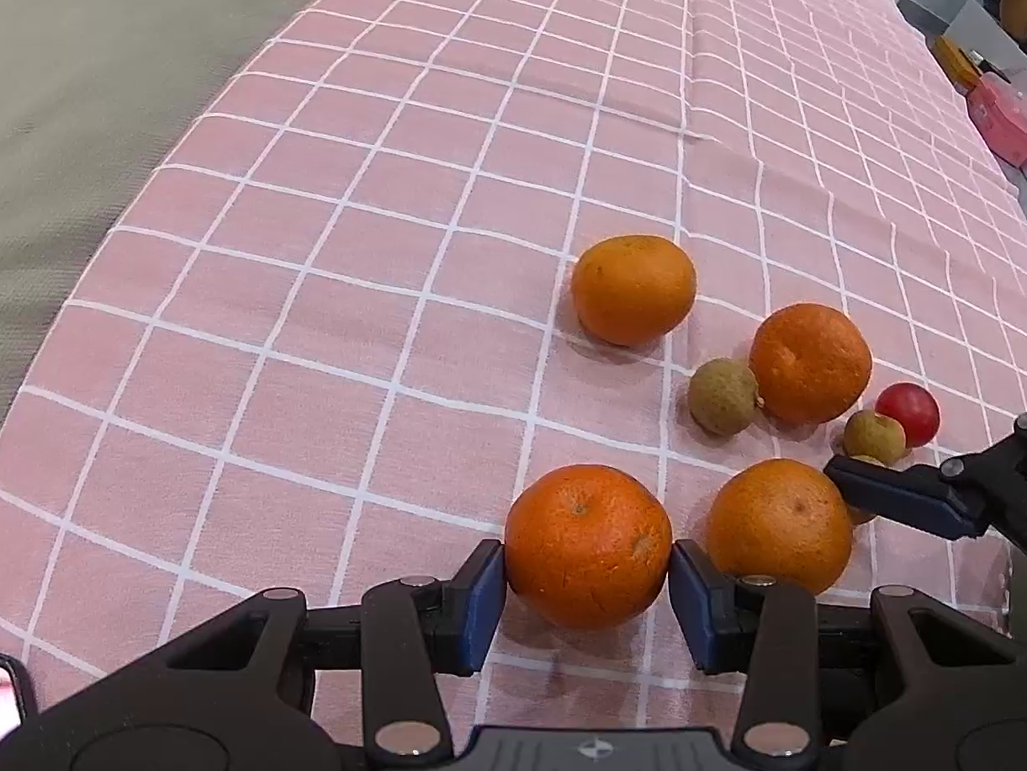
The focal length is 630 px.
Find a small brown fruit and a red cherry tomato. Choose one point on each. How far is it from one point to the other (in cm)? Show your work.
Small brown fruit: pixel (723, 396), depth ≈ 21.1 cm
Red cherry tomato: pixel (907, 412), depth ≈ 23.8 cm
Difference in the image plane ≈ 8.7 cm
Depth difference = 23.8 − 21.1 = 2.7 cm
Straight-line distance = √(difference in the image plane² + depth difference²) = √(8.7² + 2.7²) = 9.1 cm
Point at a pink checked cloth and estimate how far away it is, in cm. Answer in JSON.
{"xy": [390, 248], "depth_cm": 22.4}
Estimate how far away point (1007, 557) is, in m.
0.244
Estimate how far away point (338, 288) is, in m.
0.209
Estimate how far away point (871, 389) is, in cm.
26.6
